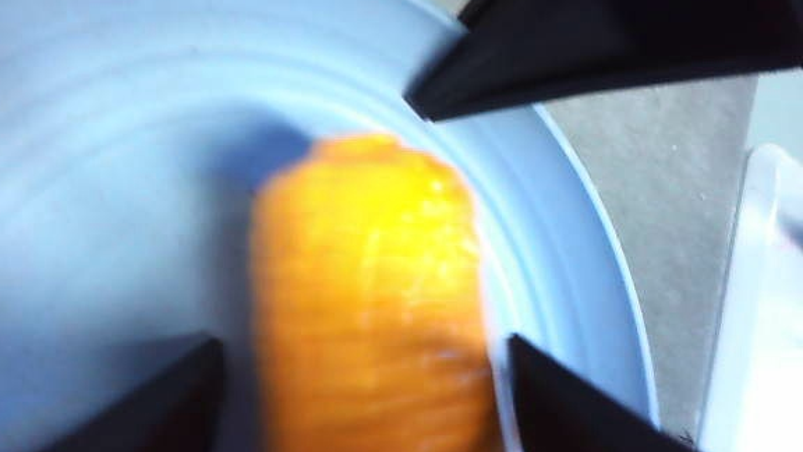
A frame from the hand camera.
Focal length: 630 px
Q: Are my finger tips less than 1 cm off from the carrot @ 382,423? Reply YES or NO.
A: NO
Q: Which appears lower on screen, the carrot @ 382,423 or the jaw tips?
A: the carrot @ 382,423
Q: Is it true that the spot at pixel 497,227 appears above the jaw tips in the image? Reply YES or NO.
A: YES
